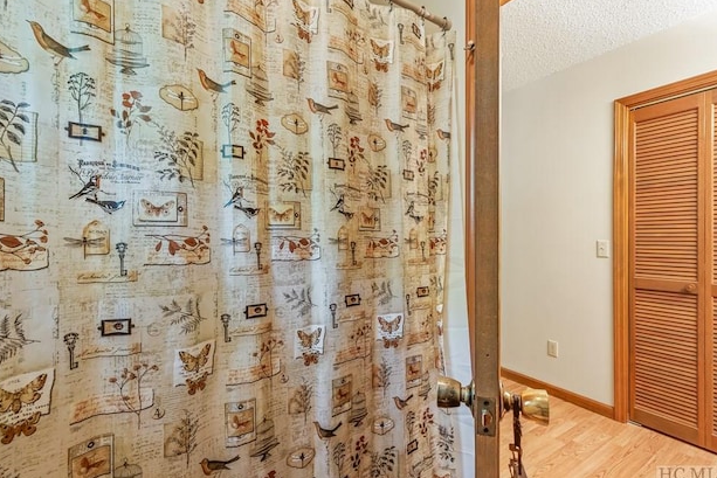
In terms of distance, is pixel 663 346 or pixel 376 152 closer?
pixel 376 152

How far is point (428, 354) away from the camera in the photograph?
1124 mm

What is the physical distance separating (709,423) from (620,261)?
822 mm

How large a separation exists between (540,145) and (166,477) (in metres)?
2.46

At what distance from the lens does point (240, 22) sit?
78 cm

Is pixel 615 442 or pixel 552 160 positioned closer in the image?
pixel 615 442

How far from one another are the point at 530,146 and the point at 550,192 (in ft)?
1.15

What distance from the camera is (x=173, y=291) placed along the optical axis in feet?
2.31

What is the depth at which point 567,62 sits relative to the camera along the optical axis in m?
1.96

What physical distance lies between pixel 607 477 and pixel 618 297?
89 cm

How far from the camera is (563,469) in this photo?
1.46 m

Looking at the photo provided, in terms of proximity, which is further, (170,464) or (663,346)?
(663,346)

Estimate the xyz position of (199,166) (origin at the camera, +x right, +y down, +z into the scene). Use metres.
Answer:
(-0.36, -0.16, 0.73)

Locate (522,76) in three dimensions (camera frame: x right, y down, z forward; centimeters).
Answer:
(108, -107, 212)

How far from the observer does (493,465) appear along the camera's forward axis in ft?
1.20

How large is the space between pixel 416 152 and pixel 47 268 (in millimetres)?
986

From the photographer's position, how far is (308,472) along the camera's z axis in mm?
883

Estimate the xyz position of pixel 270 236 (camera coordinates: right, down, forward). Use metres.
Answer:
(-0.23, -0.01, 0.84)

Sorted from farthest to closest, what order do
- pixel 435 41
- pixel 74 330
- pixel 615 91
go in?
pixel 615 91 → pixel 435 41 → pixel 74 330

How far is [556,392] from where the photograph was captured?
2.08 m

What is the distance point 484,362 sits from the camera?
365 millimetres

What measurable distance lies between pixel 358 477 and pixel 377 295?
0.55m

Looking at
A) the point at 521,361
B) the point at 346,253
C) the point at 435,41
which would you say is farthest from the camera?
the point at 521,361
